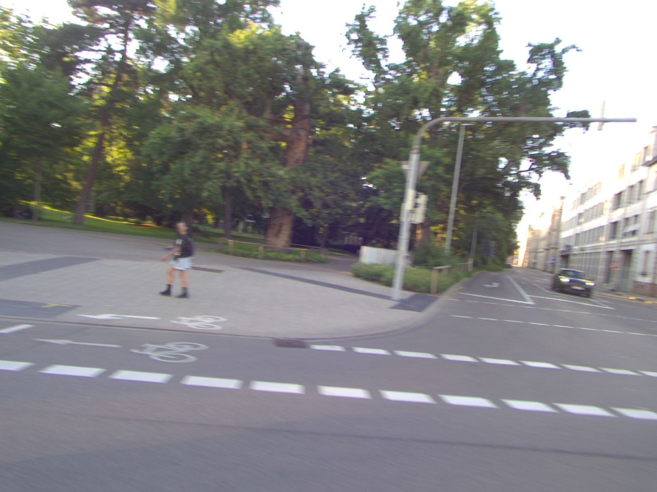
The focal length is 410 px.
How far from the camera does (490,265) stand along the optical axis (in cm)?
5431

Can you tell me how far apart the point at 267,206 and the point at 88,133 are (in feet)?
46.8

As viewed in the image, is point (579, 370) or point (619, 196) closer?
point (579, 370)

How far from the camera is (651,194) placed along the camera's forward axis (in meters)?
36.7

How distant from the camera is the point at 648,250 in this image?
35.6m

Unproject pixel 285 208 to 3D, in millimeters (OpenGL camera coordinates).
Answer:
(-2136, 1785, -20457)

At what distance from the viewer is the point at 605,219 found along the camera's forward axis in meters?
51.8

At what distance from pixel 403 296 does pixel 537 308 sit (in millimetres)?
5142

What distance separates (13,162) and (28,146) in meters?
15.5

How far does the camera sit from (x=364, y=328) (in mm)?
7843

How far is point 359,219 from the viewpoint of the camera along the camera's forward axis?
6428 centimetres

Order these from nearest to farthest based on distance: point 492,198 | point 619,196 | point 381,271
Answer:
1. point 381,271
2. point 492,198
3. point 619,196

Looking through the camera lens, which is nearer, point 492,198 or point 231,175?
point 231,175

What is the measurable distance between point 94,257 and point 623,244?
4955 cm

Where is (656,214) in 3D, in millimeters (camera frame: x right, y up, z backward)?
(28997, 2718, -34714)

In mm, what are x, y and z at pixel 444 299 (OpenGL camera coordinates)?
(4003, -1796, -13745)

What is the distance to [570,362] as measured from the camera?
6804 millimetres

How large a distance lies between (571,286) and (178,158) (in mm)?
23205

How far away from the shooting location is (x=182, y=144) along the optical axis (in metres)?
21.3

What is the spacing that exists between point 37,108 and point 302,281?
899 inches

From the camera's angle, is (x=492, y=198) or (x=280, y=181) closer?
(x=280, y=181)

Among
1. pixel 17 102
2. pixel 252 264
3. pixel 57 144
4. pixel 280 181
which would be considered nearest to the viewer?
pixel 252 264

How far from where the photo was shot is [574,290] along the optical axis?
22.4 metres
